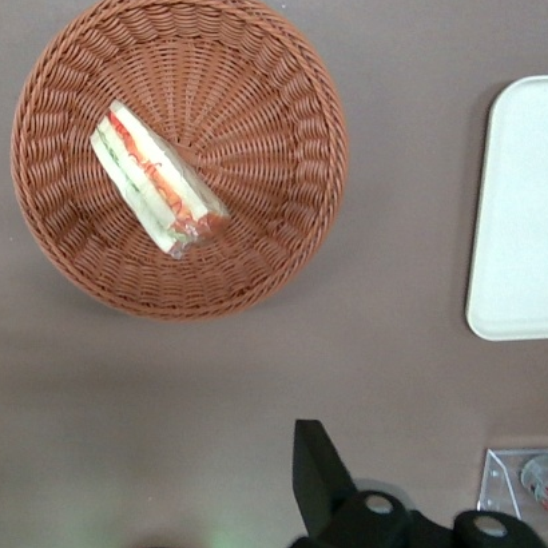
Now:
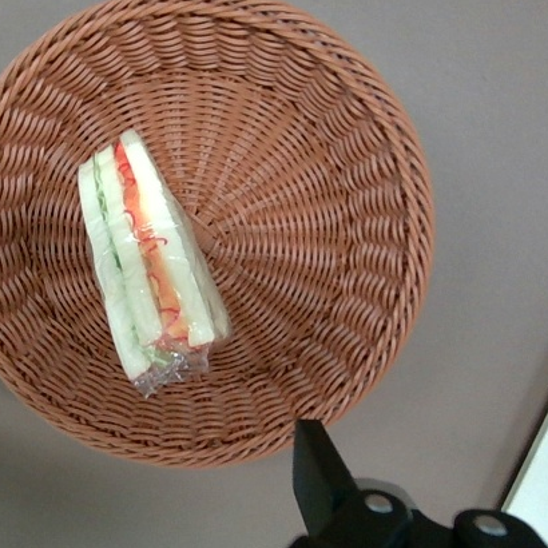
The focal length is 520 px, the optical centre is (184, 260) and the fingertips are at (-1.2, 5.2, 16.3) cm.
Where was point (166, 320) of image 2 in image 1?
[175, 210]
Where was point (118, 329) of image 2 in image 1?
[149, 226]
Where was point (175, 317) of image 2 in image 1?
[180, 206]
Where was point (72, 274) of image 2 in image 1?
[111, 213]
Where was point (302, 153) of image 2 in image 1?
[236, 73]
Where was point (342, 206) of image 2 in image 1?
[277, 100]
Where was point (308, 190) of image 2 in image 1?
[248, 98]
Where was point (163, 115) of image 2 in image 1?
[133, 82]
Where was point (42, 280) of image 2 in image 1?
[92, 224]
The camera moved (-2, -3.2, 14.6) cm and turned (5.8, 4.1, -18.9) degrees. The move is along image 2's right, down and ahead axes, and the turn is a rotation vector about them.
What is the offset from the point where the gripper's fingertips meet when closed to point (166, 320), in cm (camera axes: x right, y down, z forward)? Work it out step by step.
Match in image 1: (175, 210)
Lens distortion: small
Without the rotation = (175, 210) rotated by (-5.8, -4.1, 18.9) degrees = (147, 255)
Parallax in y = 255 - 320 = -65 px
Pixels from centre = 255 - 260 = -5 px
Depth = (focal length * move down - pixels from centre * move ahead) / parallax = (520 * (-3.2) - (-5) * 14.6) / (-65) = (-1664 - (-73)) / (-65) = -1591 / (-65) = 24.5 cm
Right of the camera = (x - centre x) * depth / focal length = (166 - 184) * 24.5 / 520 = -0.8 cm
Down from the camera = (y - centre y) * depth / focal length = (320 - 260) * 24.5 / 520 = 2.8 cm
From the fingertips = (right, down, depth) - fingertips = (-0.8, 2.8, 24.5) - (-1.2, 5.2, 16.3) = (0.4, -2.4, 8.2) cm
Would the fingertips close on that exact spot? no
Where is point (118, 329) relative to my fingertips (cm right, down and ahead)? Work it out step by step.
Match in image 1: (149, 226)
Lens distortion: small
Without the rotation = (149, 226) rotated by (-5.8, -4.1, 18.9) degrees = (117, 262)
Parallax in y = 262 - 329 = -67 px
Pixels from centre = 262 - 260 = 2 px
Depth = (focal length * move down - pixels from centre * move ahead) / parallax = (520 * (-3.2) - 2 * 14.6) / (-67) = (-1664 - 29.2) / (-67) = -1693.2 / (-67) = 25.3 cm
Right of the camera = (x - centre x) * depth / focal length = (118 - 184) * 25.3 / 520 = -3.2 cm
Down from the camera = (y - centre y) * depth / focal length = (329 - 260) * 25.3 / 520 = 3.4 cm
From the fingertips = (right, down, depth) - fingertips = (-3.2, 3.4, 25.3) - (-1.2, 5.2, 16.3) = (-2.0, -1.8, 9.0) cm
Would the fingertips close on that exact spot? no
